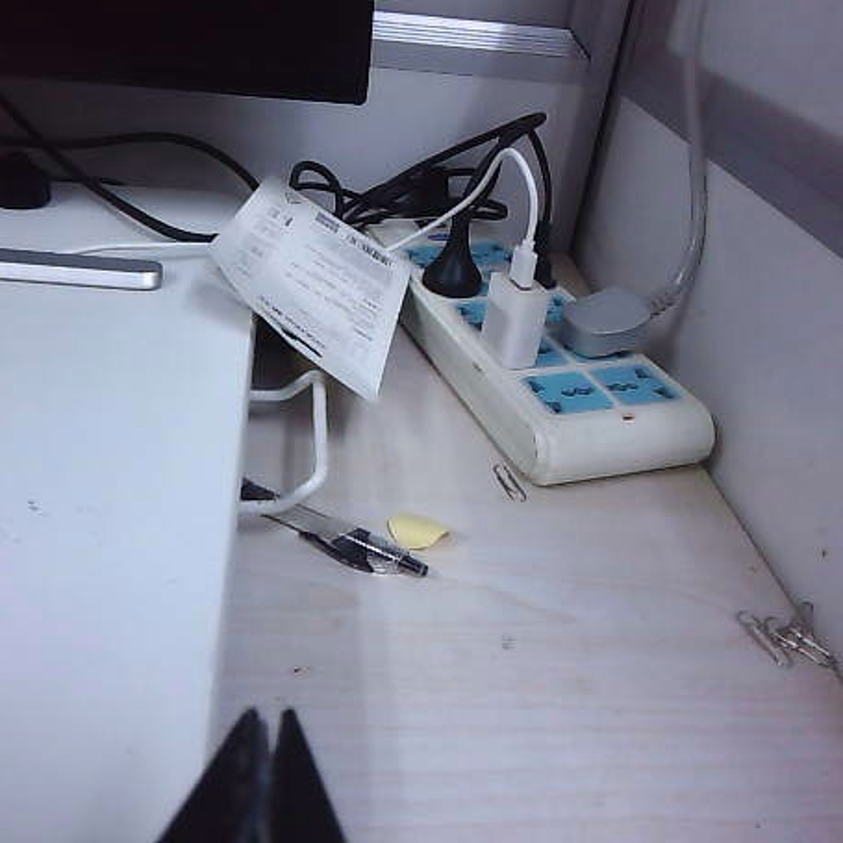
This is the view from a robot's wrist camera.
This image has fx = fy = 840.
If a zoomed-in crop is centered on the pen at pixel [367, 549] and I want it on the power strip at pixel [562, 371] instead, which way do I slide the crop, left or right?
=> Right
If the power strip at pixel [562, 371] and the pen at pixel [367, 549] are sorted by x with reverse=False, which ends up last, the power strip at pixel [562, 371] or the pen at pixel [367, 549]?
=> The power strip
Which of the paper slip at pixel [314, 288] or the pen at pixel [367, 549] survives longer if the picture is cropped downward from its top?
=> The pen
If objects in the photo were listed from top to bottom, which of the paper slip at pixel [314, 288] or the pen at pixel [367, 549] would come later?
=> The pen
